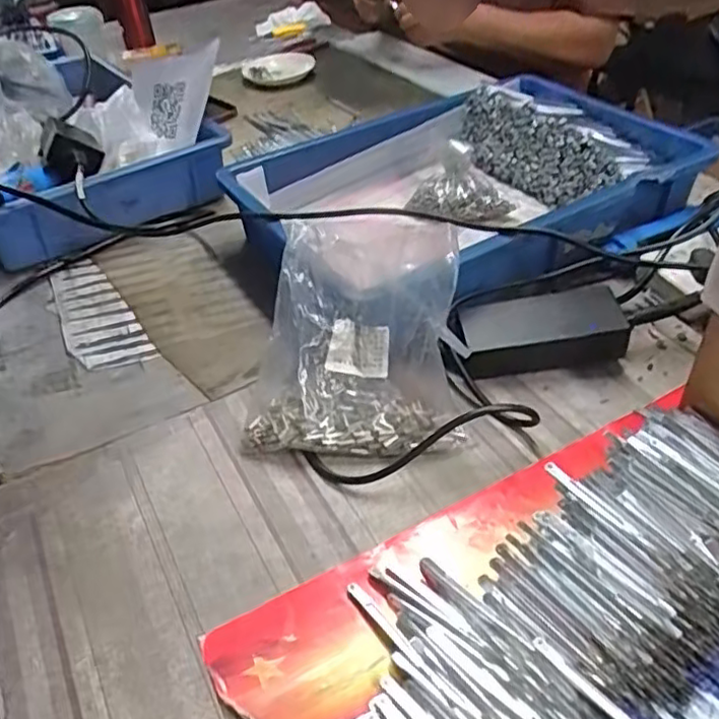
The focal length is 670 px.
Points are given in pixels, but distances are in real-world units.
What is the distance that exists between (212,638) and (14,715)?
110 millimetres

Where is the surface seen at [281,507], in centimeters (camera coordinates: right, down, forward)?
(-5.4, 10.2, 46.2)

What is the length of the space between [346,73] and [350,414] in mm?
727

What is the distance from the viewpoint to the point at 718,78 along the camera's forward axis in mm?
1185

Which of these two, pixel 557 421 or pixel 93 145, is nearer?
pixel 557 421

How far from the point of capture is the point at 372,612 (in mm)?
401

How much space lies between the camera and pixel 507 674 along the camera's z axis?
0.357 meters

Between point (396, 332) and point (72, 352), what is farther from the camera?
point (72, 352)

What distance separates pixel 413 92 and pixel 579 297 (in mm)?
627

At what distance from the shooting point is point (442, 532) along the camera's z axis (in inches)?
17.30

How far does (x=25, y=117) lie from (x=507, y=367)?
689mm

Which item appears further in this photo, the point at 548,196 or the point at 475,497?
the point at 548,196

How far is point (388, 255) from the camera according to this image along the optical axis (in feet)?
1.616

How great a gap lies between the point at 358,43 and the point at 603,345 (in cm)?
85.7

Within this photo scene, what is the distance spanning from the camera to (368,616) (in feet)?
1.313

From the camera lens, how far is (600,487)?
41.9 cm

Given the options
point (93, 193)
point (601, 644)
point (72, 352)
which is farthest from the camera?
point (93, 193)

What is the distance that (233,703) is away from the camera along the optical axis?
365mm

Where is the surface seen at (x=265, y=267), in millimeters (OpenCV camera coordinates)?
(-91, -89, 646)

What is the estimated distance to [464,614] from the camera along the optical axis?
1.261 feet

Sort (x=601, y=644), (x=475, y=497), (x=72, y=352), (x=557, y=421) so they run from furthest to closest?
(x=72, y=352) → (x=557, y=421) → (x=475, y=497) → (x=601, y=644)

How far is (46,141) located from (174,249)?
21.4 cm

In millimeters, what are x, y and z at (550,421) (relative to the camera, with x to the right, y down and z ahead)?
(145, 47, 507)
